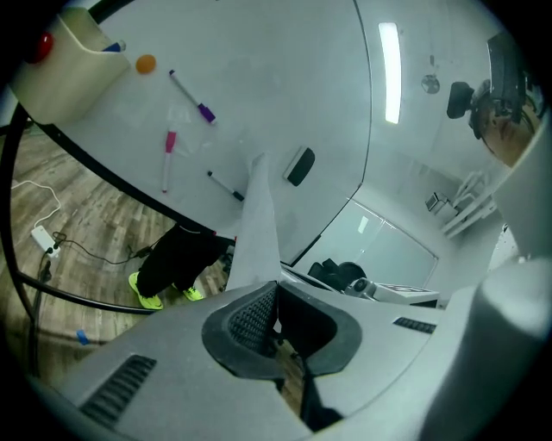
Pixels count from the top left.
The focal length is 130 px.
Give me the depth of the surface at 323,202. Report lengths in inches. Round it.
About 26 inches
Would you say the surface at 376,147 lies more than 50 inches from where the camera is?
Yes
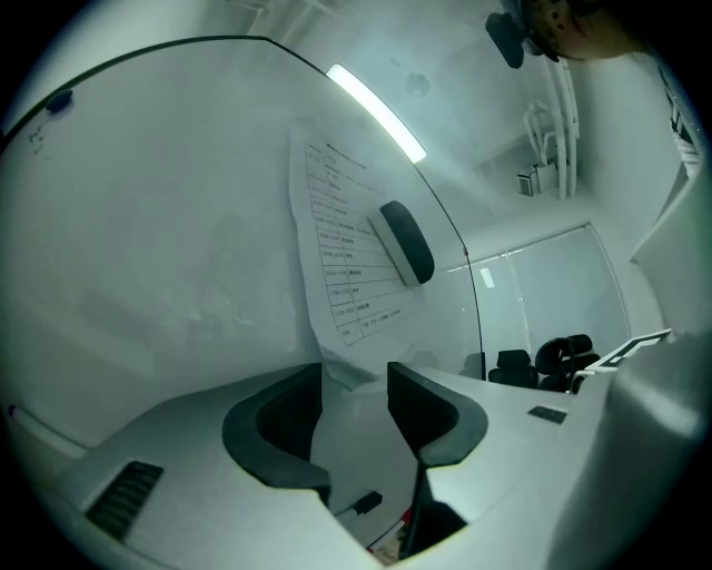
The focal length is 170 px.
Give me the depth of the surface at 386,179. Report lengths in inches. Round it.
About 11 inches
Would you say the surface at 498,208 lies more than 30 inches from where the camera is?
Yes
